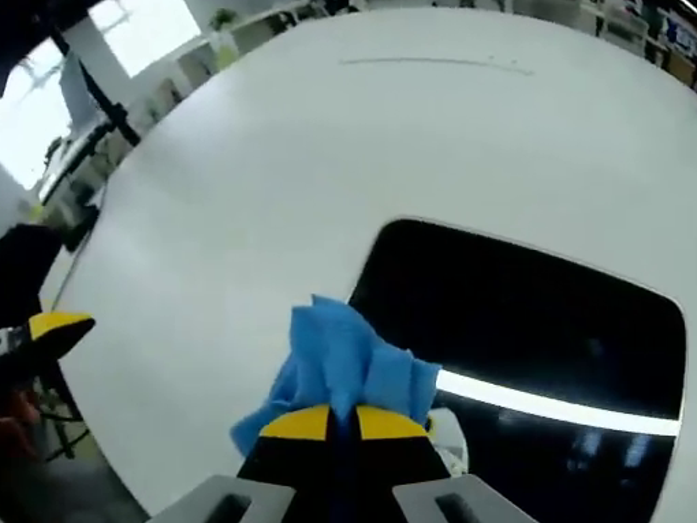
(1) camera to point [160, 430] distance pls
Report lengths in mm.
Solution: 140mm.
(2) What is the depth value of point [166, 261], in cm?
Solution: 22.7cm.
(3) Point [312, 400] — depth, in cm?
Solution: 10.8cm.
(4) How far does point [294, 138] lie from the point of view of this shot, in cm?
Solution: 27.6cm.
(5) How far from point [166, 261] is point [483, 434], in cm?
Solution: 27.3cm.
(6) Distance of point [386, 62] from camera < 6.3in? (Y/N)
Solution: N.
